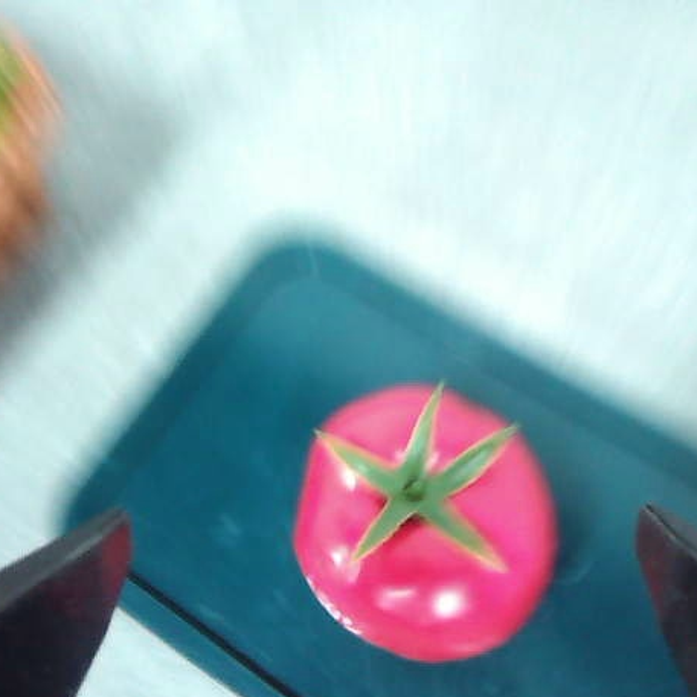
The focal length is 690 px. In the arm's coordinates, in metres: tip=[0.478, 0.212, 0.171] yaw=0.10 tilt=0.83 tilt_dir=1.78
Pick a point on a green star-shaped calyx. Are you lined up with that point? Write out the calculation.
Green star-shaped calyx: pixel (417, 484)
Spot straight below the gripper: (414, 585)
Offset right in the image ≈ 0.002 m
Offset up in the image ≈ 0.025 m
Image right, in the arm's axes = (cos(yaw), sin(yaw)) = (cos(0.10), sin(0.10)) = (0.995, 0.100)
Image up, in the arm's axes = (-sin(yaw), cos(yaw)) = (-0.100, 0.995)
Move = offset right × image right + offset up × image up = 0.002 × (0.995, 0.100) + 0.025 × (-0.100, 0.995) = (-0.001, 0.025) m
New position = tip + move = (0.478, 0.212) + (-0.001, 0.025) = (0.477, 0.237) m
Length of the move = √((-0.001)² + 0.025²) = 0.025 m
Lined up (within 0.02 m)? 0.025 ≥ 0.02, so no
